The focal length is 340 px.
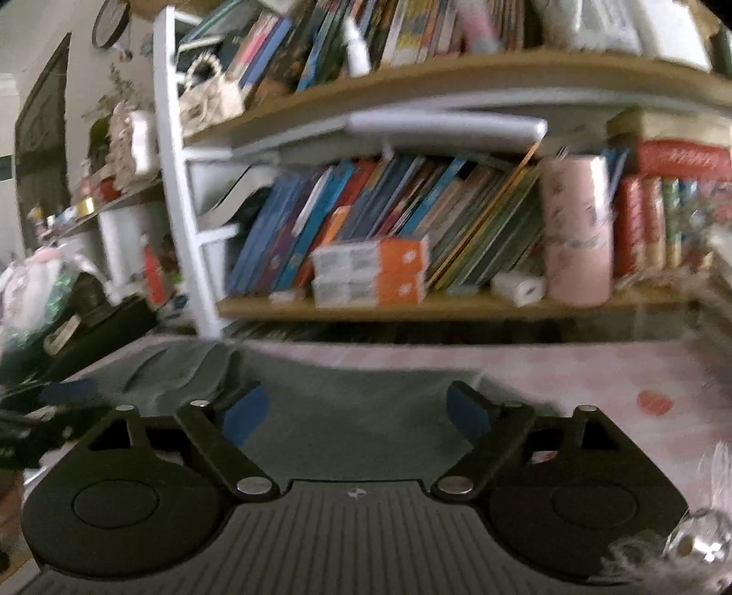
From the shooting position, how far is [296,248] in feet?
1.714

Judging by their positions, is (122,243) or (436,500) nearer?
(436,500)

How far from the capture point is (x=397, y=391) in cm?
25.7

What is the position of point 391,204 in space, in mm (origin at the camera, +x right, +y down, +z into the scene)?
(52, -135, 447)

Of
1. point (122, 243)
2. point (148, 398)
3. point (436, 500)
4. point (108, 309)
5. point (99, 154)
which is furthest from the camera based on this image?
point (99, 154)

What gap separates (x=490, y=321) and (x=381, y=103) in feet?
1.430

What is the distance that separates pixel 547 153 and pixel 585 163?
0.299ft

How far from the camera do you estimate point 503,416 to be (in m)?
0.083

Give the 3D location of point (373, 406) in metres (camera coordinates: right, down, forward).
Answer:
(0.015, 0.077, 0.251)

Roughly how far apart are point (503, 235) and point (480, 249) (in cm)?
3.6

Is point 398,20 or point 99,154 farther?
point 99,154

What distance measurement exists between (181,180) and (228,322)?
0.253 meters

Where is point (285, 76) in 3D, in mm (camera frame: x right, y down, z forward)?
(-105, -349, 432)

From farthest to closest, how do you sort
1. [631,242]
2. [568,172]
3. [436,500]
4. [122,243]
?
[122,243] > [631,242] > [568,172] > [436,500]

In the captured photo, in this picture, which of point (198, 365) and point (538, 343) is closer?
point (198, 365)

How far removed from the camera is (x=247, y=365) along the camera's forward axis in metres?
0.299

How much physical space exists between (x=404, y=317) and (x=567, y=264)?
0.209 meters

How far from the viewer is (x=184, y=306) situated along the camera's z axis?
2.058ft

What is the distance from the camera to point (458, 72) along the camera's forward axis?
31.1 cm

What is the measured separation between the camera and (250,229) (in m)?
0.609

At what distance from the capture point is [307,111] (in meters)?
0.419

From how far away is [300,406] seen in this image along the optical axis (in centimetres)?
27.2

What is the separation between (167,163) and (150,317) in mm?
350
